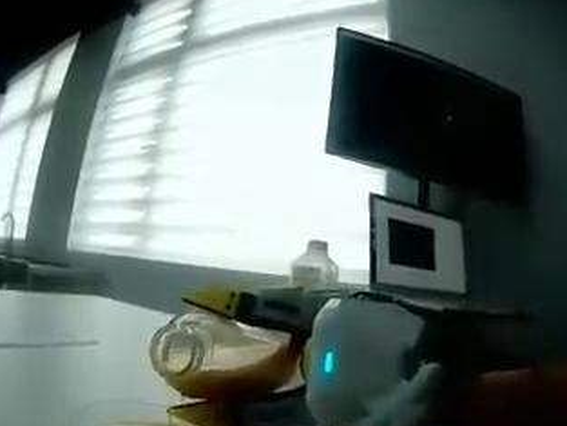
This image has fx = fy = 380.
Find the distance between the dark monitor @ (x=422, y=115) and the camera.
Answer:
96.9cm
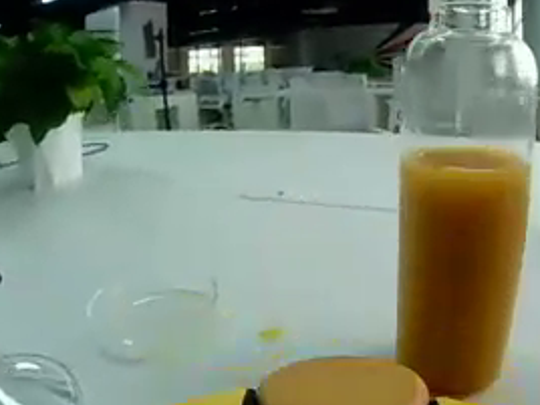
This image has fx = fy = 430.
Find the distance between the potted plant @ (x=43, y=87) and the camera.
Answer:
64.1cm
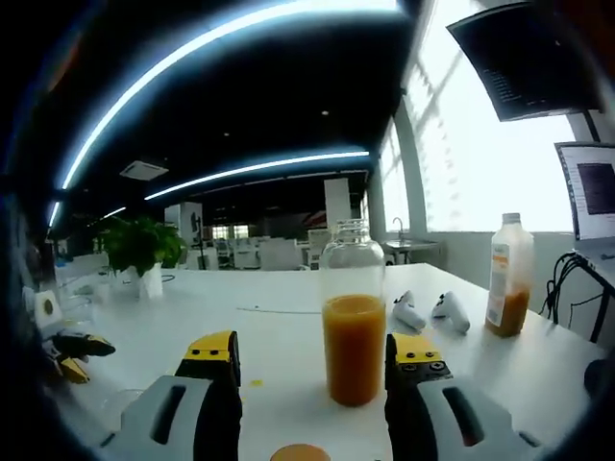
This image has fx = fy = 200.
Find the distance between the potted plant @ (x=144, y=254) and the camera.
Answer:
50.0cm
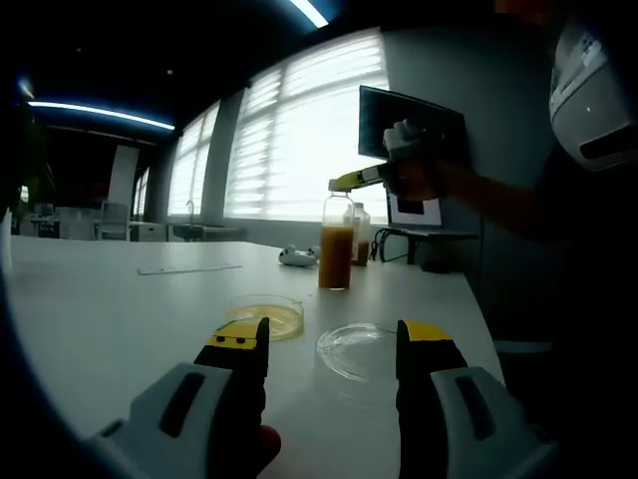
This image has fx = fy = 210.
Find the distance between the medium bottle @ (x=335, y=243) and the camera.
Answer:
41.6cm
